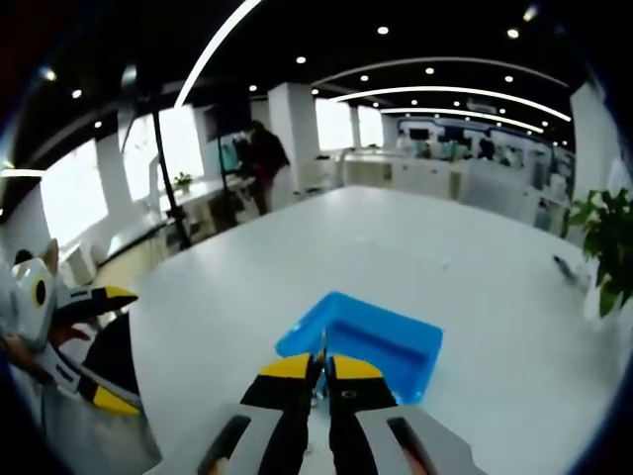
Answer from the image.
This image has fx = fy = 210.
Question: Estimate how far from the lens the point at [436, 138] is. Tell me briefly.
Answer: The point at [436, 138] sits about 4.0 meters away.

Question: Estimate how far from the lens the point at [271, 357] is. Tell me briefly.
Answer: The point at [271, 357] sits about 0.3 meters away.

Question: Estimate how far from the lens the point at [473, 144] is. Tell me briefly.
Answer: The point at [473, 144] sits about 3.4 meters away.

